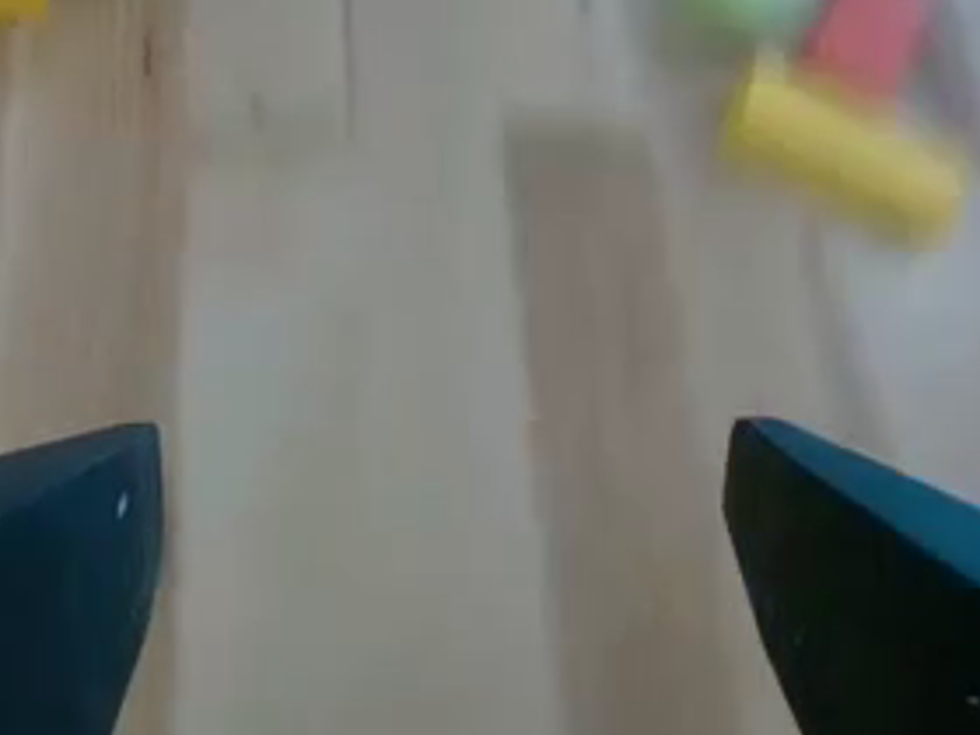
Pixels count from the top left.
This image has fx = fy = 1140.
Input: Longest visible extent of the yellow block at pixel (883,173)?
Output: Approx. 0.07 m.
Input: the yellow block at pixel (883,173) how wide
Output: Approx. 0.03 m.
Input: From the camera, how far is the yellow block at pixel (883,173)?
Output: Approx. 0.33 m.
